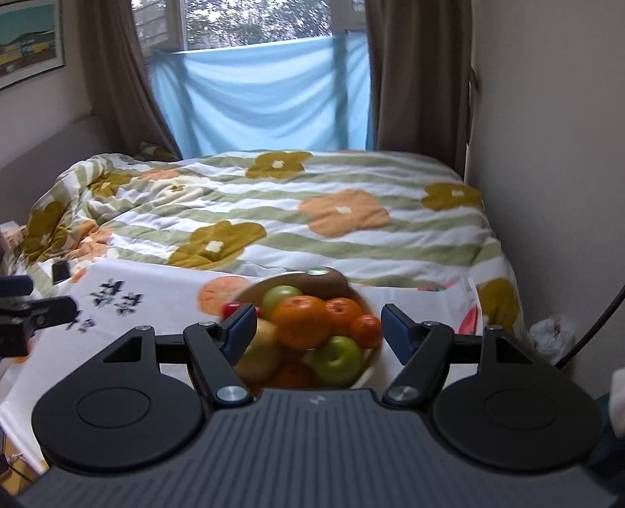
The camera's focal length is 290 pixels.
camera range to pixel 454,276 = 0.650 m.
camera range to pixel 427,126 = 1.304 m.
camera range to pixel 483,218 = 0.790 m.
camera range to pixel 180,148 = 1.670 m.
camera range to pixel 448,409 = 0.049 m.
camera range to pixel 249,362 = 0.266 m.
